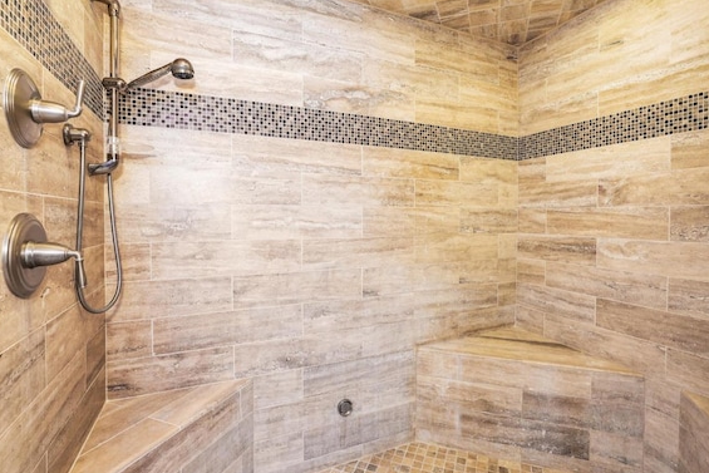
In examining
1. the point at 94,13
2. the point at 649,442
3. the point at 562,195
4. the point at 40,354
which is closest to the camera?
the point at 40,354

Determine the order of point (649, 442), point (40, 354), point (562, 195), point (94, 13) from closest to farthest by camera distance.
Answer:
point (40, 354) → point (94, 13) → point (649, 442) → point (562, 195)

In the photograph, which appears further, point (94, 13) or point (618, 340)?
point (618, 340)

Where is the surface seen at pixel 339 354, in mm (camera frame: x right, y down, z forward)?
(-82, 663, 2079)

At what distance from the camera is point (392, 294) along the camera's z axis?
220cm

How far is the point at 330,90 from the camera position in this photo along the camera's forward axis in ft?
6.62

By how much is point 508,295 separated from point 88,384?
7.91 feet

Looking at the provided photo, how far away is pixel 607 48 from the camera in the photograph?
2.00 m

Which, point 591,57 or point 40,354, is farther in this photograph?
point 591,57

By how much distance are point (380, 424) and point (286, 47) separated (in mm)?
2187

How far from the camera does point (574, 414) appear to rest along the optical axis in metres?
1.96

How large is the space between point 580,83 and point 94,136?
2.59 meters

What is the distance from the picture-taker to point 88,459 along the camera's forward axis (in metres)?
1.31

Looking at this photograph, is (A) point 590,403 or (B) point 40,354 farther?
(A) point 590,403

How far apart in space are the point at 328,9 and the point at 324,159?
2.72 feet

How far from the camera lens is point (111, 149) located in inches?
61.3

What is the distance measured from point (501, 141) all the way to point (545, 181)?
0.41 metres

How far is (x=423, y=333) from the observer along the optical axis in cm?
229

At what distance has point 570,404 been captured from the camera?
1.96m

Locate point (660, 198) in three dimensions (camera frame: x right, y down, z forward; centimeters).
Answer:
(154, -19, 177)

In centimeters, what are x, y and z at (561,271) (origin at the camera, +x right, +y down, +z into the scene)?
(133, 22, 229)

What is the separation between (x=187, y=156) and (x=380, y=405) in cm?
173

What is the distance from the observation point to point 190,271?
1.80m
